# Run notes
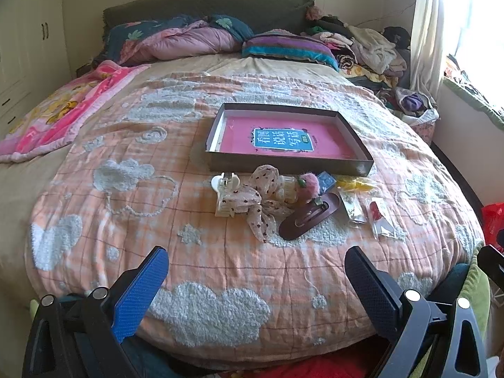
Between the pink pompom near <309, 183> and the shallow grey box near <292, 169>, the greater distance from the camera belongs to the shallow grey box.
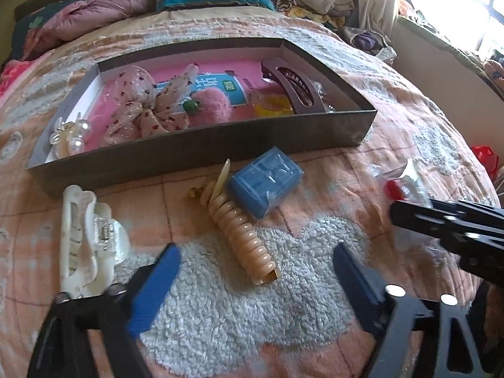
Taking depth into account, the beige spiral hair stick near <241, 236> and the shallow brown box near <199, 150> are 6 cm apart.
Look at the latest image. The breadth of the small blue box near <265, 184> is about 3 cm.
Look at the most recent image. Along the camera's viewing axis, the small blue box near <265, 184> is 13 cm out.
